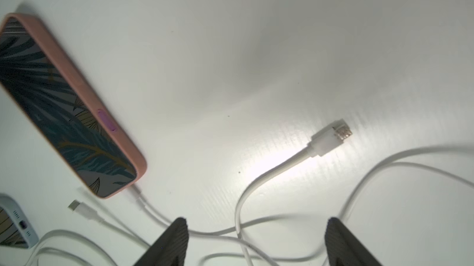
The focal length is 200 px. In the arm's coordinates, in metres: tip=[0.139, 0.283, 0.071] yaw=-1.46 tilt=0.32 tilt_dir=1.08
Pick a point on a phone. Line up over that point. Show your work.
Phone: at (33, 69)
Going straight down, the gripper lands at: (276, 167)
Error right in the picture ≈ -0.196 m
Error up in the picture ≈ 0.062 m
Picture right, in the arm's axes = (cos(yaw), sin(yaw)) = (cos(-1.46), sin(-1.46)) = (0.111, -0.994)
Picture up, in the arm's axes = (-sin(yaw), cos(yaw)) = (0.994, 0.111)
Move = error right * picture right + error up * picture up = -0.196 * (0.111, -0.994) + 0.062 * (0.994, 0.111) = (0.040, 0.202) m
Target = tip + move = (0.139, 0.283) + (0.040, 0.202) = (0.179, 0.485) m
Length of the move = sqrt(0.040^2 + 0.202^2) = 0.206 m
Lined up before moving (within 0.02 m)? 0.206 >= 0.02, so no
